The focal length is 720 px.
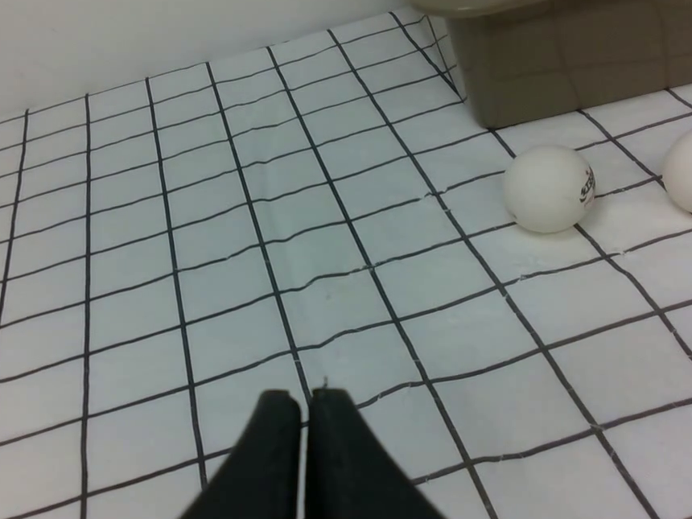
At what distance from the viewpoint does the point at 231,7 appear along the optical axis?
1.745 ft

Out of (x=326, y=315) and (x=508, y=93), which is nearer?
(x=326, y=315)

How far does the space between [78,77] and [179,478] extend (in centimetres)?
37.0

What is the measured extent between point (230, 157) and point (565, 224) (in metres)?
0.199

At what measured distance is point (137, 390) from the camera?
304mm

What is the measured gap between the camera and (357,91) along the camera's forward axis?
18.75 inches

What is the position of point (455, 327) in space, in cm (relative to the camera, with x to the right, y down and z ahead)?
(4.6, 2.9, 31.1)

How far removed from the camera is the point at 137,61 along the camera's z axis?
540mm

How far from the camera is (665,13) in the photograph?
0.378 m

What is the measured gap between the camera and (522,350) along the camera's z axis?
29.8cm

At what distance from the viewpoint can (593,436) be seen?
0.266 m

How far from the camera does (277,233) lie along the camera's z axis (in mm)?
374

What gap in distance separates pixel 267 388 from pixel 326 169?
15.6 centimetres

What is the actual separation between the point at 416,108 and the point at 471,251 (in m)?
0.139

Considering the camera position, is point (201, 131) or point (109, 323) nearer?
point (109, 323)

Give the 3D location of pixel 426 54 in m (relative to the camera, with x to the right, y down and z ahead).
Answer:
(0.054, -0.140, 0.504)

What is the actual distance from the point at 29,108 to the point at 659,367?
462mm

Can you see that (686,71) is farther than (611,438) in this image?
Yes

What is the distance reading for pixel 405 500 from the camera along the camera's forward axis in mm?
83

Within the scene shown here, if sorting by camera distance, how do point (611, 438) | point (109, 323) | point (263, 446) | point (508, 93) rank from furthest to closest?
point (508, 93)
point (109, 323)
point (611, 438)
point (263, 446)

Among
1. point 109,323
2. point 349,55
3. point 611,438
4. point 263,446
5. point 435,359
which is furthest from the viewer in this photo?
point 349,55

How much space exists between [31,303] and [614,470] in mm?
273

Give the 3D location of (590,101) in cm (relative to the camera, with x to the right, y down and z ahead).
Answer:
(13.5, -8.8, 41.8)
